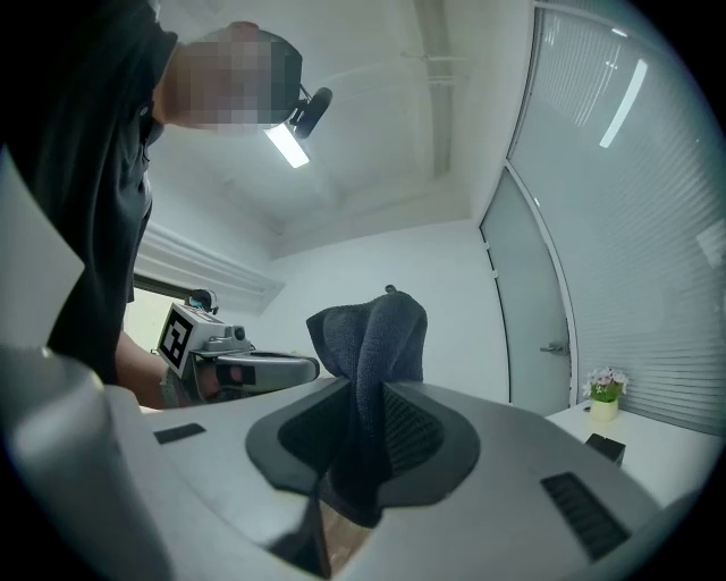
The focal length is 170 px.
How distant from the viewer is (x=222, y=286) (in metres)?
1.815

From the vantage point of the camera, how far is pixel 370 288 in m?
2.001

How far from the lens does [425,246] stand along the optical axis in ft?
6.218

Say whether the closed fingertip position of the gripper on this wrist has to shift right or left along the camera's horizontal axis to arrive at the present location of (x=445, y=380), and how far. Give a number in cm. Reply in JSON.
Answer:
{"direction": "right", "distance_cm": 81.2}

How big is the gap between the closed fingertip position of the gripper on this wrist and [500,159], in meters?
1.717

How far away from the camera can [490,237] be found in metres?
1.510

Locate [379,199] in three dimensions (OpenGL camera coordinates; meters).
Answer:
(0.211, 1.302, -2.282)

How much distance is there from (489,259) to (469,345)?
957 millimetres

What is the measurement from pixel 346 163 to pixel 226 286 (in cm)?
225.4

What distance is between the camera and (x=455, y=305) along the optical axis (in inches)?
64.99

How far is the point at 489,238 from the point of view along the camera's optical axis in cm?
154.4

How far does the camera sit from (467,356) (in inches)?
58.86

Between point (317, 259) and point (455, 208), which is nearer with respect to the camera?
point (455, 208)

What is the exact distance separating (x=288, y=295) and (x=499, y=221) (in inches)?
106.39

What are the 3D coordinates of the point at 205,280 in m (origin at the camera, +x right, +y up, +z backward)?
(-1.847, 0.103, -1.565)

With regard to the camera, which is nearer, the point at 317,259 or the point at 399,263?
the point at 399,263

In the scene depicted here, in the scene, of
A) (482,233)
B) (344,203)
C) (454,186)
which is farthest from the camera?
(344,203)

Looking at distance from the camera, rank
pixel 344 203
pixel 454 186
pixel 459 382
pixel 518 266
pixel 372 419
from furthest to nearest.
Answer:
pixel 344 203 → pixel 454 186 → pixel 459 382 → pixel 518 266 → pixel 372 419

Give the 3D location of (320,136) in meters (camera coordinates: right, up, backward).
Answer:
(-0.529, 1.828, -1.604)

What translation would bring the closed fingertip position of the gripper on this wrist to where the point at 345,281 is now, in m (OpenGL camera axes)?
(-0.236, 0.150, -2.023)

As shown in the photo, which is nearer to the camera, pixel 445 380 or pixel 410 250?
pixel 445 380

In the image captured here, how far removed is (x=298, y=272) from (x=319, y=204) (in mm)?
1157

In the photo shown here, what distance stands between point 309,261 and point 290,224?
37.93 inches

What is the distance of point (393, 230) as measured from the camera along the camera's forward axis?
2085 millimetres

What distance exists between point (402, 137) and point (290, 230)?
7.217 feet

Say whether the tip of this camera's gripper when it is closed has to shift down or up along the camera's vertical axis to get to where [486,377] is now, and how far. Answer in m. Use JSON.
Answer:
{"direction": "down", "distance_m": 0.820}

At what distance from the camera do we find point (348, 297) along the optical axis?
206.4 centimetres
